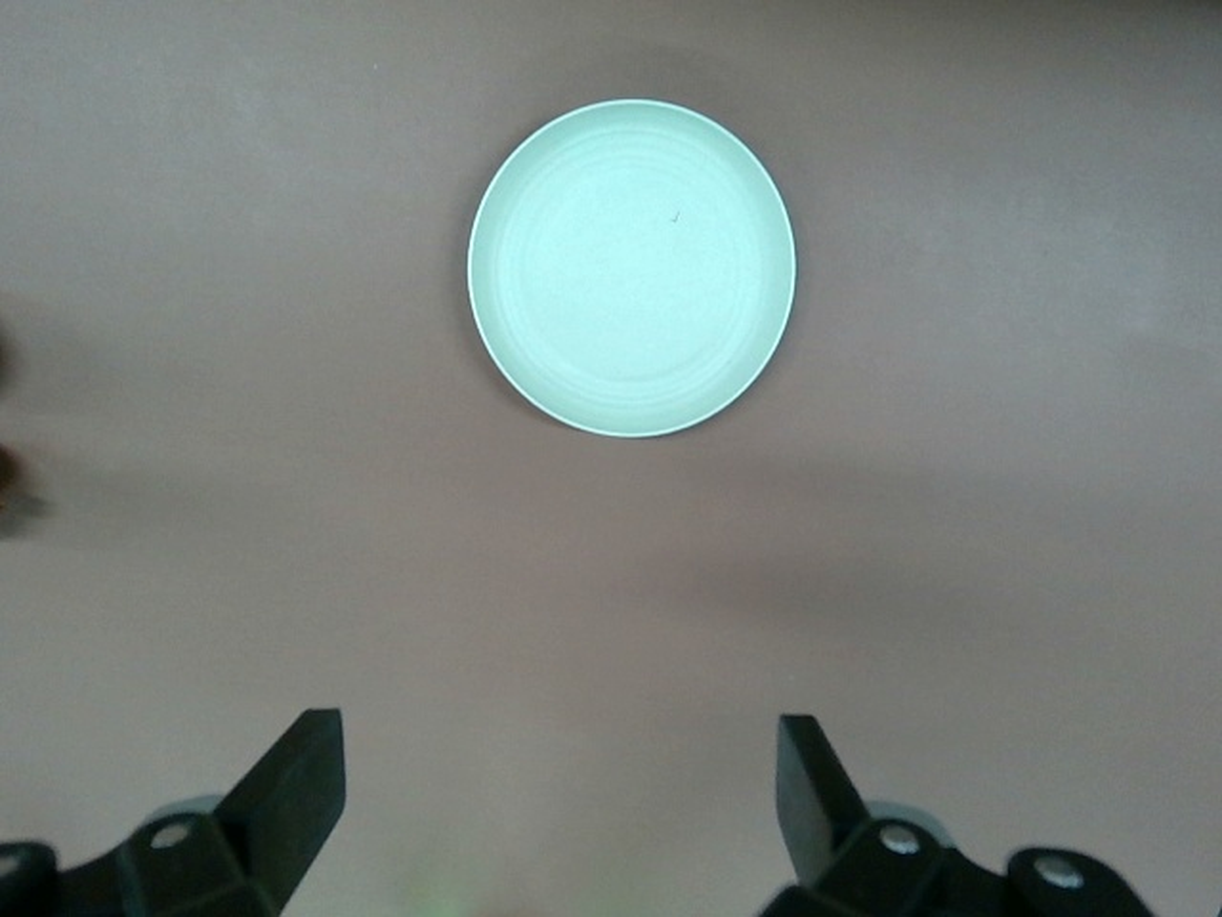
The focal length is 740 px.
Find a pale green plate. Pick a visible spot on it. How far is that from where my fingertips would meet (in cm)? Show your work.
Where the fingertips would meet: at (567, 730), depth ≈ 16.4 cm
Pale green plate: at (631, 258), depth ≈ 52.4 cm
Forward = object depth - fingertip depth = 52.4 - 16.4 = 36.0 cm
Right of the fingertips ≈ 2.2 cm
Down from the fingertips ≈ -20.3 cm
Straight-line distance = sqrt(forward^2 + right^2 + down^2) = sqrt(36.0^2 + 2.2^2 + (-20.3)^2) = 41.4 cm
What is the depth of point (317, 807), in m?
0.138
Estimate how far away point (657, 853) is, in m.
0.654
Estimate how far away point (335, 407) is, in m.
0.545
